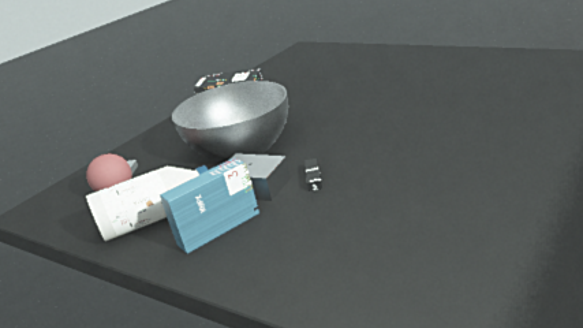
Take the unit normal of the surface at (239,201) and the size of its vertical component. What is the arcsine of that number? about 0 degrees
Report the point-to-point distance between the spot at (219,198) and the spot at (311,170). about 0.15 m
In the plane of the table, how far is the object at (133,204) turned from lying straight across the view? about 25 degrees
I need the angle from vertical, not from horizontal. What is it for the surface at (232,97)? about 12 degrees
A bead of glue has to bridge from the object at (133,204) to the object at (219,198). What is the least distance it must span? about 0.05 m
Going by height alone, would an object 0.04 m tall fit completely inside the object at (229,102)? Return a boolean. true
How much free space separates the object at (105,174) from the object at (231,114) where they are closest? about 0.08 m
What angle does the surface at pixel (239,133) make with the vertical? about 8 degrees
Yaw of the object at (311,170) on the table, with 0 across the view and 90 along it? about 88 degrees
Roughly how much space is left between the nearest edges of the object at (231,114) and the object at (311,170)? about 0.07 m
